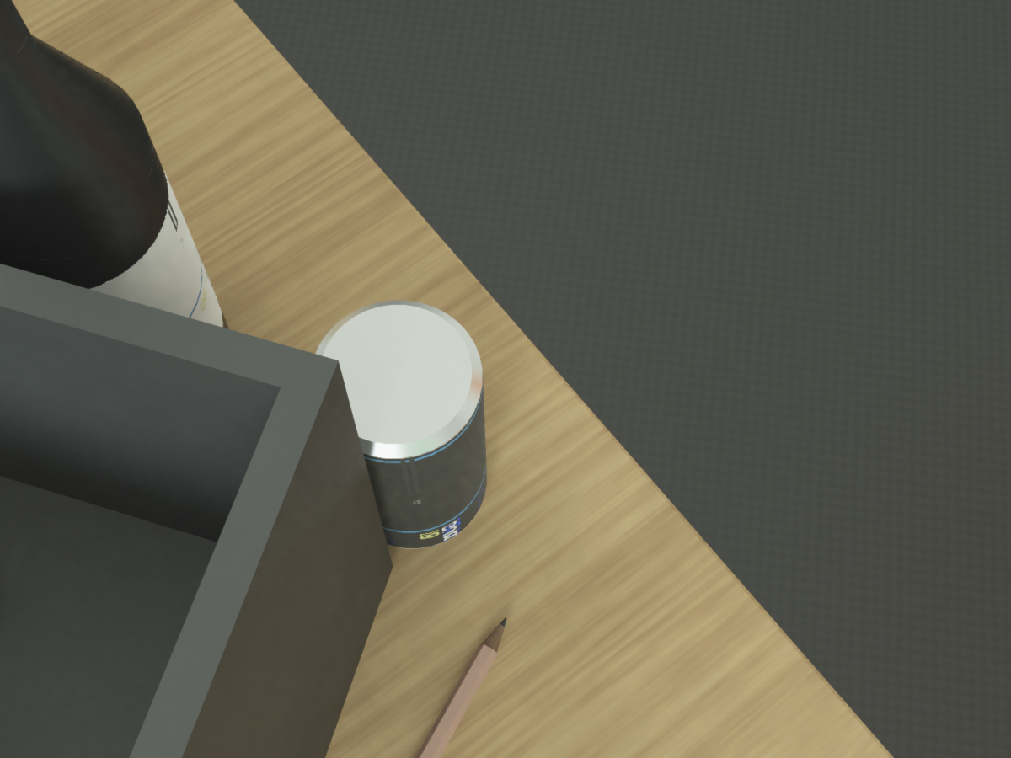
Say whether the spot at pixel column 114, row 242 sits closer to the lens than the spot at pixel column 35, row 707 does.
yes
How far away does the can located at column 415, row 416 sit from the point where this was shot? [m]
0.527
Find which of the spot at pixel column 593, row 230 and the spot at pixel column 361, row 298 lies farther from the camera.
spot at pixel column 593, row 230
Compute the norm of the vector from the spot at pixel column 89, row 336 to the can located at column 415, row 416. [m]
0.134
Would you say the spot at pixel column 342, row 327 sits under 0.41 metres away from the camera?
no
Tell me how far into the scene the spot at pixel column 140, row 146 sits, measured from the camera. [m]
0.497
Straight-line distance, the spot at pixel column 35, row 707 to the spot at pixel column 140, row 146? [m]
0.256
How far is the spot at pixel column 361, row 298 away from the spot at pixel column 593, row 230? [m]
1.100
